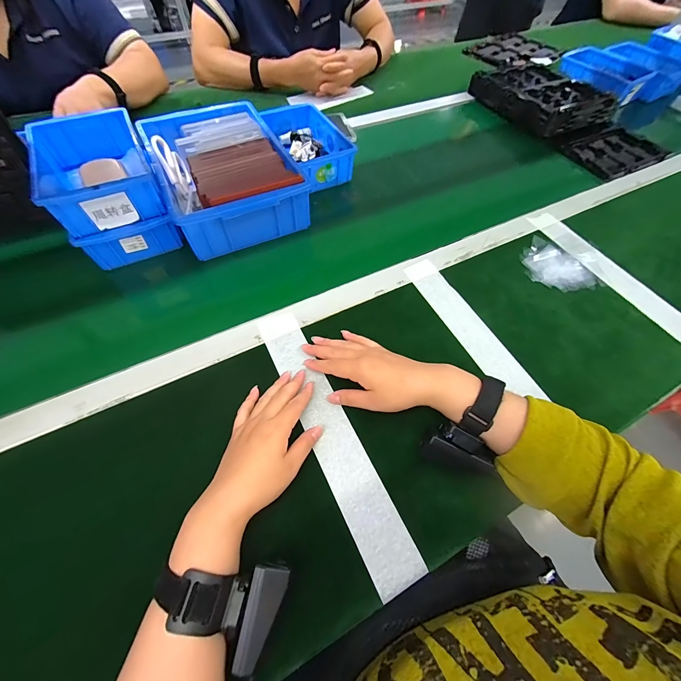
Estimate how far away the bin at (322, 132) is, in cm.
60.6
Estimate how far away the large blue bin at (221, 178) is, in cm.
52.5
